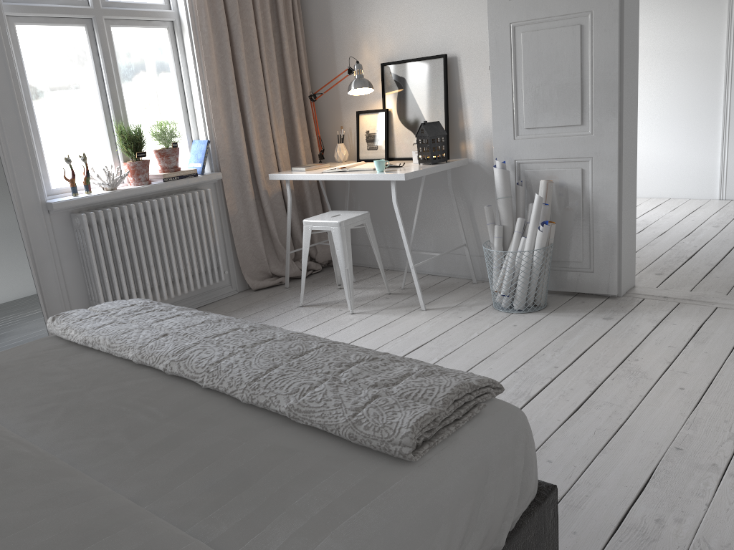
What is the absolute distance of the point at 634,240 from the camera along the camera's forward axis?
140 inches

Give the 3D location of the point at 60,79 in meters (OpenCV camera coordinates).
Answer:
(-1.65, -1.05, 3.43)

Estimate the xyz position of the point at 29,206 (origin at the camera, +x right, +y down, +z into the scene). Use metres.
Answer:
(-1.72, -0.34, 3.24)

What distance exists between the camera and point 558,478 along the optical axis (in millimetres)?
1953

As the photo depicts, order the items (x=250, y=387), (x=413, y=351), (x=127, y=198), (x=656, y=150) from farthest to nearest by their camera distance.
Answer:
1. (x=656, y=150)
2. (x=127, y=198)
3. (x=413, y=351)
4. (x=250, y=387)

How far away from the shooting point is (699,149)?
5.79 meters

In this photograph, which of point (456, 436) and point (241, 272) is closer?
point (456, 436)

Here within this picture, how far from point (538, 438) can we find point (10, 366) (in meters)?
1.66

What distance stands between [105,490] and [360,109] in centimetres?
359

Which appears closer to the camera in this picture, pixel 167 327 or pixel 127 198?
pixel 167 327

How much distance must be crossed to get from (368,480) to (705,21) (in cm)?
587

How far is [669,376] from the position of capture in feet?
8.29

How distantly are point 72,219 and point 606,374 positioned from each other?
2766mm

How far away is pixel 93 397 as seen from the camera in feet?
4.88

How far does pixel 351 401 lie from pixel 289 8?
3.69m

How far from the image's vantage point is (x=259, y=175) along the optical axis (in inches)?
164

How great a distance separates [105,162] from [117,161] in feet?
0.22

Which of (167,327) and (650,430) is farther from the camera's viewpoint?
(650,430)

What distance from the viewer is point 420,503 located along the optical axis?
1055 millimetres

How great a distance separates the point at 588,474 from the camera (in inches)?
76.8

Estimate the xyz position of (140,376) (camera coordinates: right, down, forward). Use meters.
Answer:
(-0.56, 0.26, 1.58)

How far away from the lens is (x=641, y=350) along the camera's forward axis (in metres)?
2.79

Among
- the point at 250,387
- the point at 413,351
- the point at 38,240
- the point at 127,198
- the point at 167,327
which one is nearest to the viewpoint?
the point at 250,387
